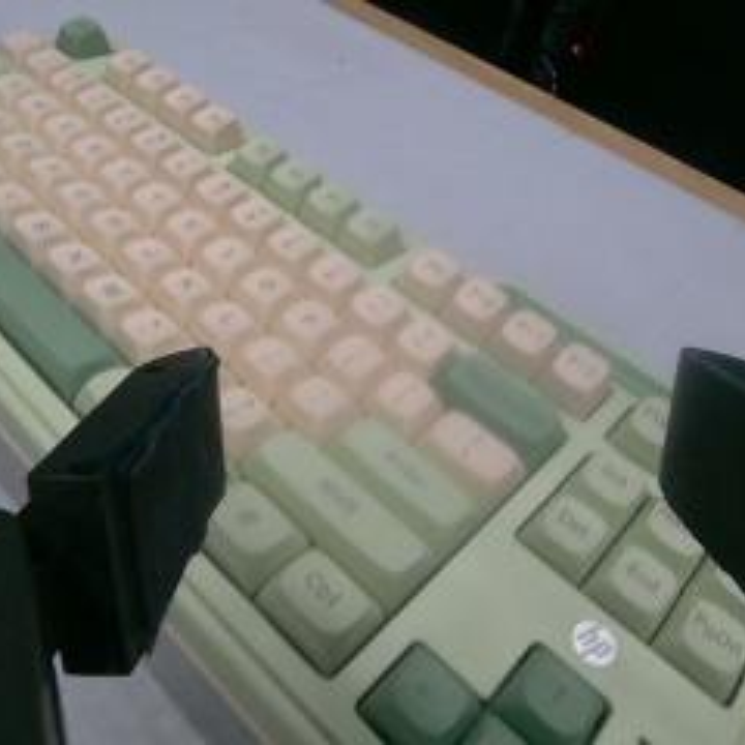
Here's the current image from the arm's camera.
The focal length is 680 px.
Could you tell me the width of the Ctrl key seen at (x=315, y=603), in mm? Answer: 22 millimetres.
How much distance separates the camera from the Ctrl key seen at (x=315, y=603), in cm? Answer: 13.9 centimetres.
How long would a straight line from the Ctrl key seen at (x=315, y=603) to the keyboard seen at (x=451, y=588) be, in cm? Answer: 3.3 centimetres.
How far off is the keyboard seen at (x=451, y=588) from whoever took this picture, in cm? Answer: 15.4 centimetres.
